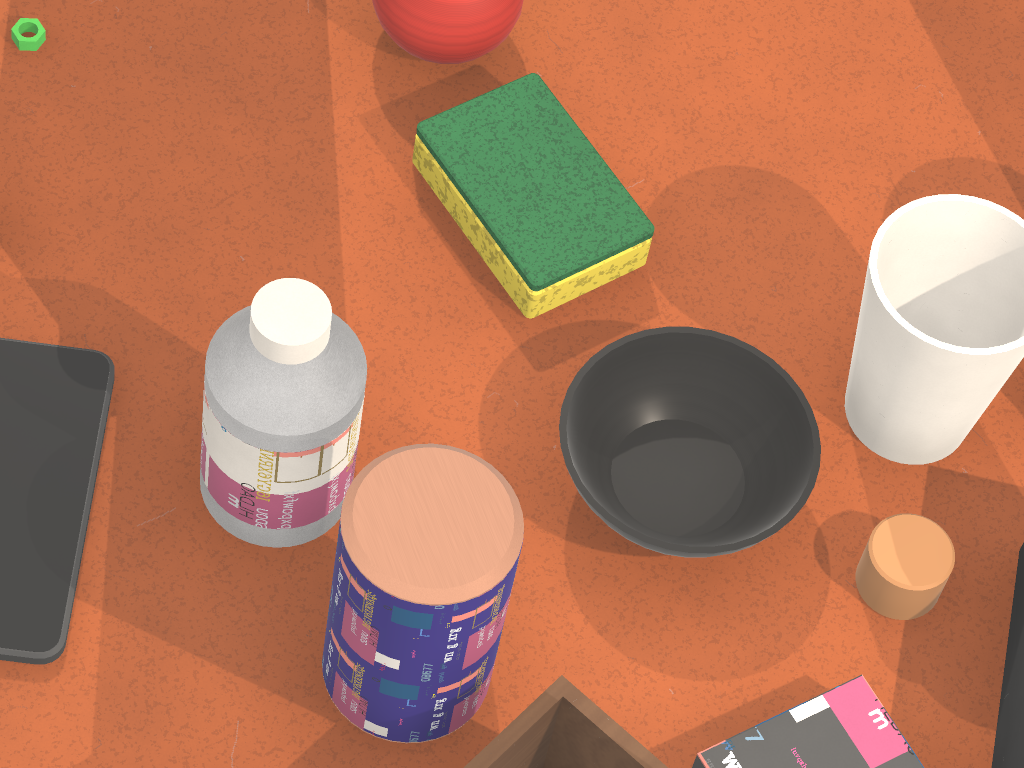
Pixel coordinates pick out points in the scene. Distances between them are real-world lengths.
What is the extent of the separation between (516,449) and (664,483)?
6.2 centimetres

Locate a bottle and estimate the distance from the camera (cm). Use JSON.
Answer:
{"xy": [281, 416], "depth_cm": 112.8}

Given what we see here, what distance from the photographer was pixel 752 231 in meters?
1.312

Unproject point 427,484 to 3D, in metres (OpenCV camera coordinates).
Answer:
(-0.030, 0.036, 1.085)

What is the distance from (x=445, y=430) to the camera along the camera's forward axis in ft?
4.072

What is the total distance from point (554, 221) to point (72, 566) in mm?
252

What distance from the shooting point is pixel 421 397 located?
4.095ft

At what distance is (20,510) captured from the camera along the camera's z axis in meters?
1.190

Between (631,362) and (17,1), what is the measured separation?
32.6 cm

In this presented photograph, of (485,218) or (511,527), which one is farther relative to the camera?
(485,218)

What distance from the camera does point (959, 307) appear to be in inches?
49.19

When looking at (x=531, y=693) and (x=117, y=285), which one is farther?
(x=117, y=285)

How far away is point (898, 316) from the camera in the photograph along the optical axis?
117.0 cm

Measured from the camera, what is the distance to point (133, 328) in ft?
4.103

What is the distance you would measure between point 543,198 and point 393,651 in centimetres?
25.6

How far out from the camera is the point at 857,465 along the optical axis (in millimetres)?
1254

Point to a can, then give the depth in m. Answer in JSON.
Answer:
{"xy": [420, 591], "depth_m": 1.063}

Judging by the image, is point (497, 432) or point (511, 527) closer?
point (511, 527)

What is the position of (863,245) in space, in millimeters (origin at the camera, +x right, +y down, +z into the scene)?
(153, -60, 1315)
